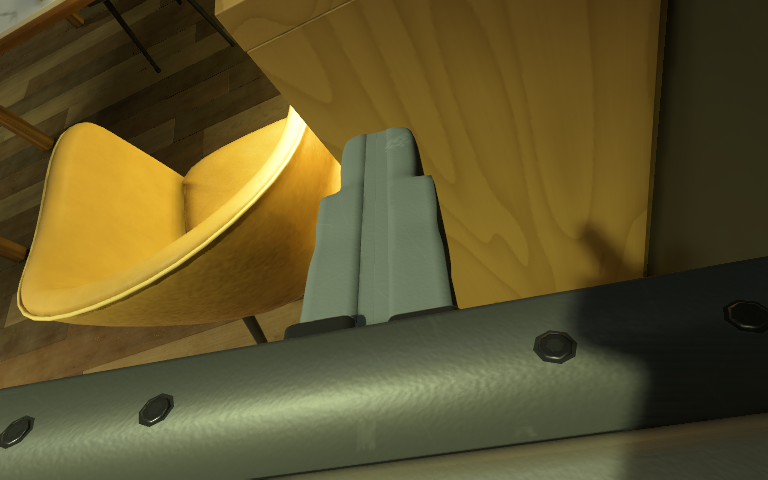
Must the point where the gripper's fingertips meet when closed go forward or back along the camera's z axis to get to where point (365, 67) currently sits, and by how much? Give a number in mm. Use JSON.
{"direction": "forward", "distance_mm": 260}

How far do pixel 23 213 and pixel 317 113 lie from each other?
2.340m

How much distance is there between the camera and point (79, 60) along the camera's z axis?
2676 mm

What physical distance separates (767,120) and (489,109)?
210mm

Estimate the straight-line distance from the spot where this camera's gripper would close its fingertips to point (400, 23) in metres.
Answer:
0.269

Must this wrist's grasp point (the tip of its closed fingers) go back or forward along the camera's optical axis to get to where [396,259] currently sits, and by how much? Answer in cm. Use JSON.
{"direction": "back", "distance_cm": 5.4}

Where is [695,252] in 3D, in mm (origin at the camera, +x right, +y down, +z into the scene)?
(354, 14, 583)

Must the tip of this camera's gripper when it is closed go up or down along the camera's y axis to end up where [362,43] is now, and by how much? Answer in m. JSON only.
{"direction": "up", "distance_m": 0.127}

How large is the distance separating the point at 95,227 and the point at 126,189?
0.467ft

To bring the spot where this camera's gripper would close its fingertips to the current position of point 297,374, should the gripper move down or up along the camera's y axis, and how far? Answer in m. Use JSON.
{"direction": "down", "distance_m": 0.040}

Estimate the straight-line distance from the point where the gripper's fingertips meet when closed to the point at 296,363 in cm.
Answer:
9.4

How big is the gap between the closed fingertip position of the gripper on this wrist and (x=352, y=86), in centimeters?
29.5

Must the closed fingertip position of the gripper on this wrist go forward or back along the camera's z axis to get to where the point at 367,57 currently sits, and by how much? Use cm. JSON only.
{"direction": "forward", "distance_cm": 25.2}

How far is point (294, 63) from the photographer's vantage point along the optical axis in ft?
1.306

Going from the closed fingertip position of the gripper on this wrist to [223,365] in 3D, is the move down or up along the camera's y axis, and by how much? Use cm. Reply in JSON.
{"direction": "down", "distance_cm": 4.0}

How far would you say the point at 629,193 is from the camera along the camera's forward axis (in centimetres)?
63.2

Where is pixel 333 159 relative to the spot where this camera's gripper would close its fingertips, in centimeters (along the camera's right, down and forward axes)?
(-7.7, -9.9, 63.0)

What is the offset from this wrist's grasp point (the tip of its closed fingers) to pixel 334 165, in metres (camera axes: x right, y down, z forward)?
(-0.076, -0.091, 0.635)

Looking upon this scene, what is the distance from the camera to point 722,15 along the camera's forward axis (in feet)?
1.128

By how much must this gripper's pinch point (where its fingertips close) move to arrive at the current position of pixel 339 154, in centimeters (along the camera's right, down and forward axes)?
(-4.3, -5.9, 34.4)
